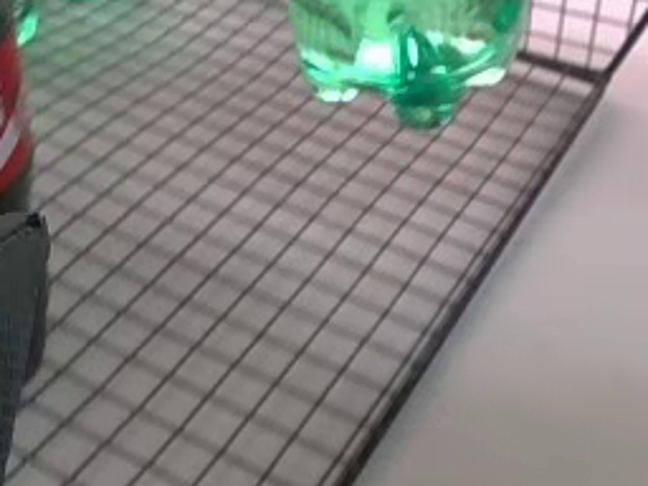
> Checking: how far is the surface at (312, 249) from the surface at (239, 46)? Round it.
13 cm
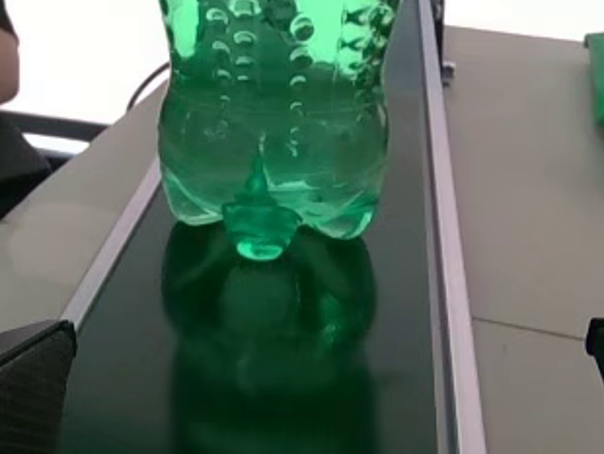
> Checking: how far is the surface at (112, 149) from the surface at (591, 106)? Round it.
29 cm
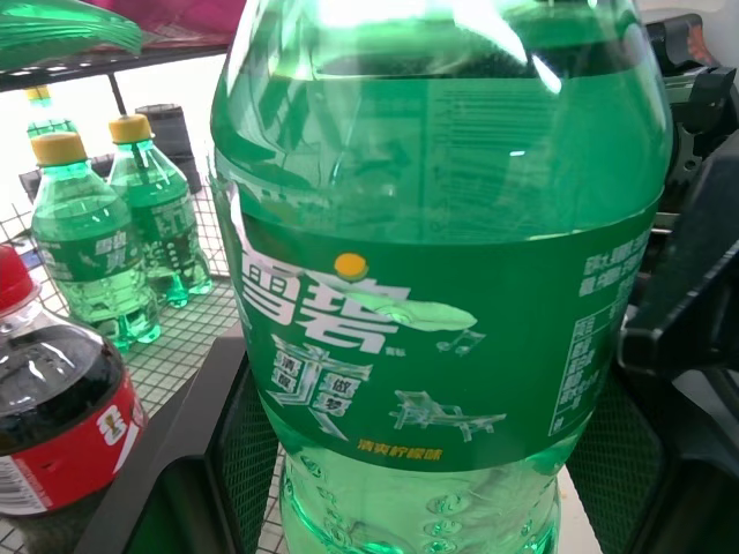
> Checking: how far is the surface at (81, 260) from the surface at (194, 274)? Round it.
11 cm
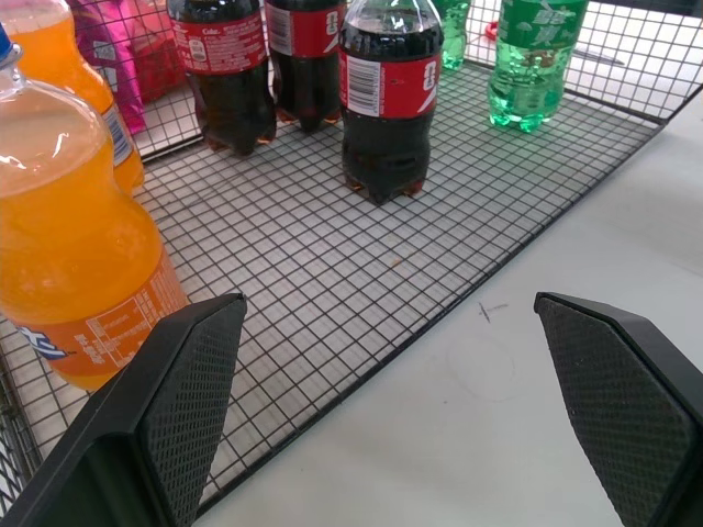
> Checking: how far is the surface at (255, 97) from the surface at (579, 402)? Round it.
30 cm
